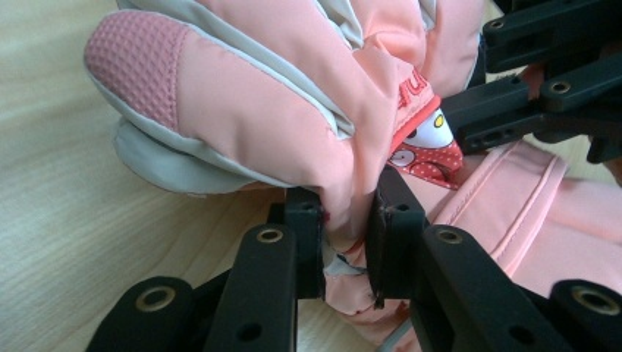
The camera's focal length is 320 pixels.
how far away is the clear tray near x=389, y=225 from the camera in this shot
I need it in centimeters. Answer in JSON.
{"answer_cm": null}
How far away from the viewer does the spot at x=348, y=104 sit, in centimeters? Answer in JSON.
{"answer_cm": 7.4}
